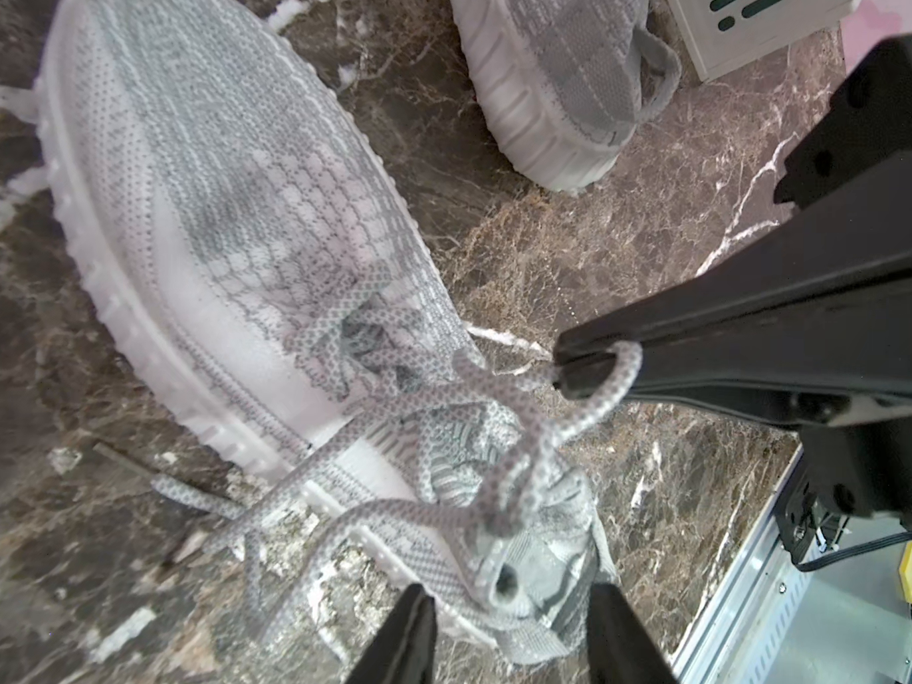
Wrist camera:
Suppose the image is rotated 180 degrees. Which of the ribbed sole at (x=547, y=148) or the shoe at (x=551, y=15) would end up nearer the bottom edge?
The shoe.
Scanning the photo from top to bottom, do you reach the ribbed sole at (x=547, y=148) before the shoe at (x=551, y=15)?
No.
